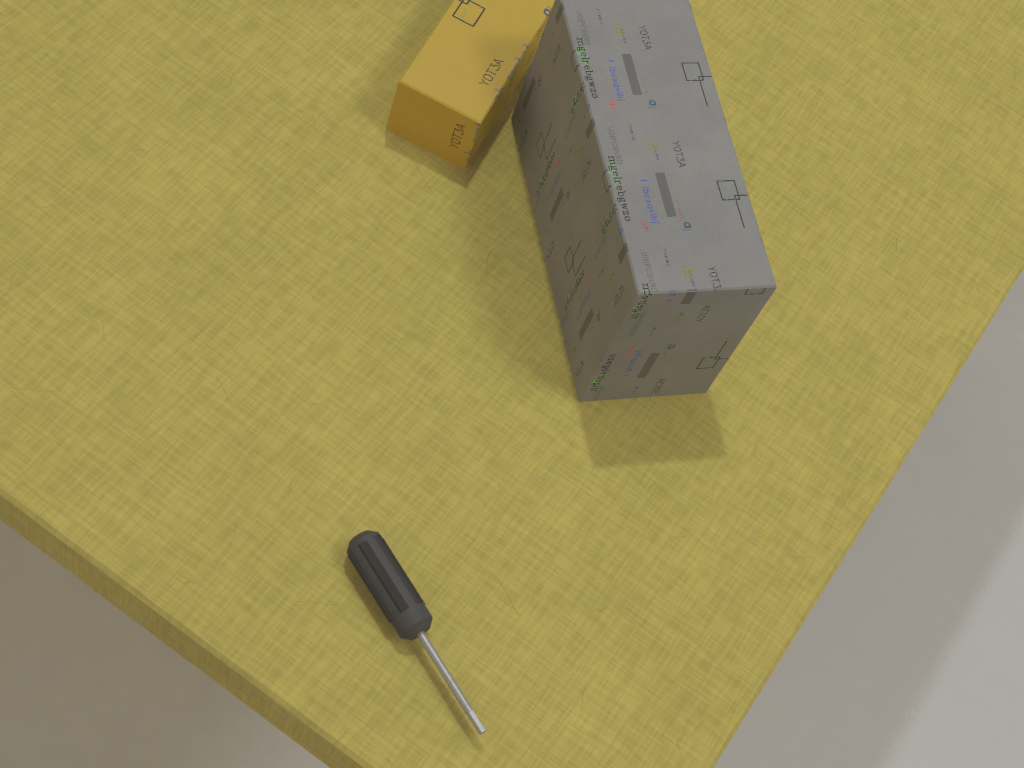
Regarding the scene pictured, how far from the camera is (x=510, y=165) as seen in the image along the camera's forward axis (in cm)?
86.7

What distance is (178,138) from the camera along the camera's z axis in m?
0.830

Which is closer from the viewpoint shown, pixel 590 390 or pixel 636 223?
pixel 636 223

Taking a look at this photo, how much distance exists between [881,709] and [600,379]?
791 mm

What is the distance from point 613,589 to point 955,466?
928 mm

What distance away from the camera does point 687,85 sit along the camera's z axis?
78.9 centimetres

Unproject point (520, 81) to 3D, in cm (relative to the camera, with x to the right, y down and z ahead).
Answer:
(0.4, -15.5, 89.5)

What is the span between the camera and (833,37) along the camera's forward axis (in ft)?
3.153

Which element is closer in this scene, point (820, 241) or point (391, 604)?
point (391, 604)

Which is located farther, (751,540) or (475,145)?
(475,145)

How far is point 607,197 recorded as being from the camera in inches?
29.72

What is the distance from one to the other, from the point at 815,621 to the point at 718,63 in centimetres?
70.3

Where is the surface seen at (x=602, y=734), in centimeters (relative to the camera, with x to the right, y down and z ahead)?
(3.8, 14.7, 73.3)

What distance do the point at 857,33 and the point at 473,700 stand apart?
1.494ft

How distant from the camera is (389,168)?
2.787 ft

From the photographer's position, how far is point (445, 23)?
2.791 feet

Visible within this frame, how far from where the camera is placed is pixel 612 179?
75.3 centimetres

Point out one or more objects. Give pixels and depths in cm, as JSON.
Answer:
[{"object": "box", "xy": [638, 199], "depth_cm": 75.1}]
